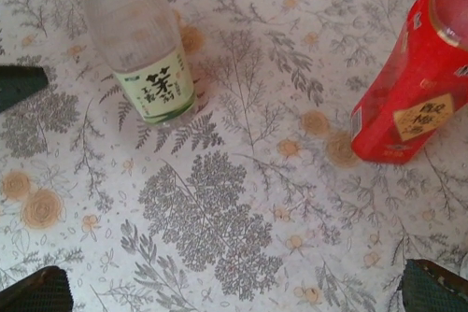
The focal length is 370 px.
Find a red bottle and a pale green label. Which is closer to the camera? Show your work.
Red bottle: at (460, 44), depth ≈ 19.5 cm
Pale green label: at (159, 90), depth ≈ 30.1 cm
Depths: 19.5 < 30.1
Answer: red bottle
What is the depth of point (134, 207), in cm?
35.2
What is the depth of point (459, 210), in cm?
33.3
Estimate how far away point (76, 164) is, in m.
0.371
